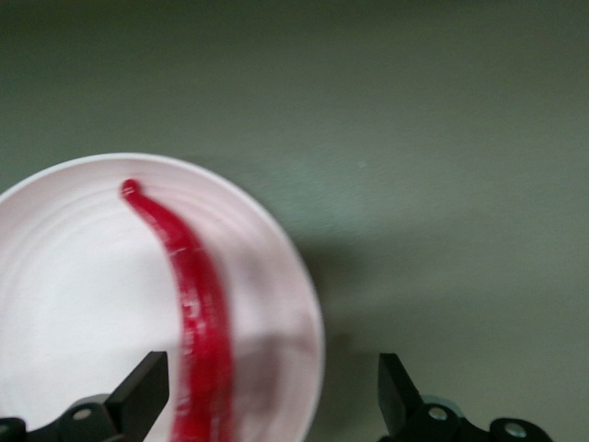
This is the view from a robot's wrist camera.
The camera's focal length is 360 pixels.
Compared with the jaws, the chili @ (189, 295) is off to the left.
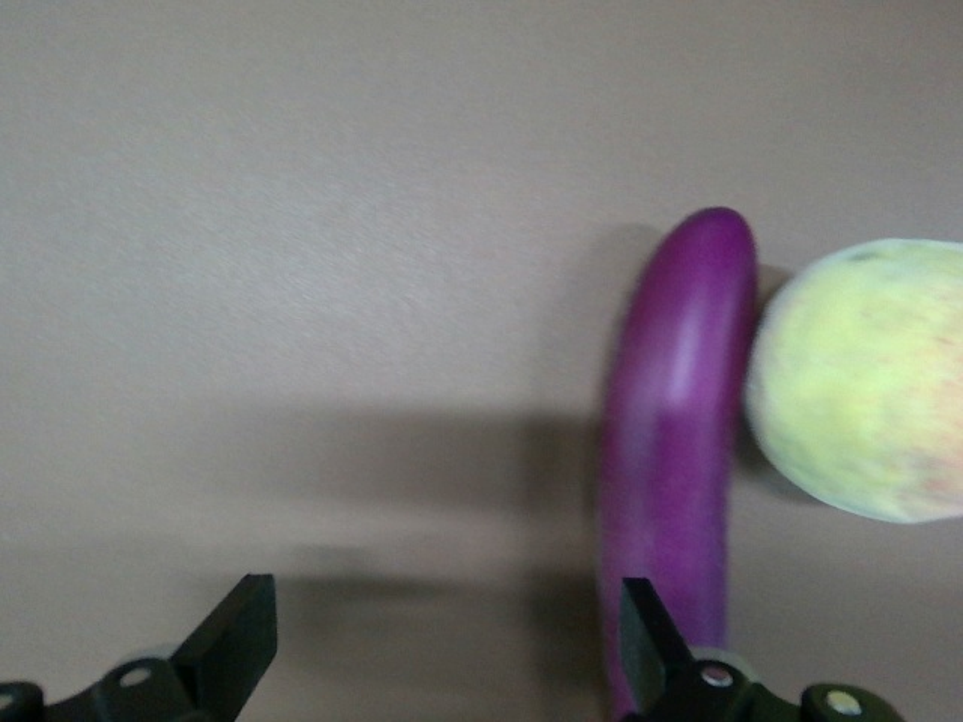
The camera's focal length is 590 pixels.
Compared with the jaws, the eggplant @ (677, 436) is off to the right.
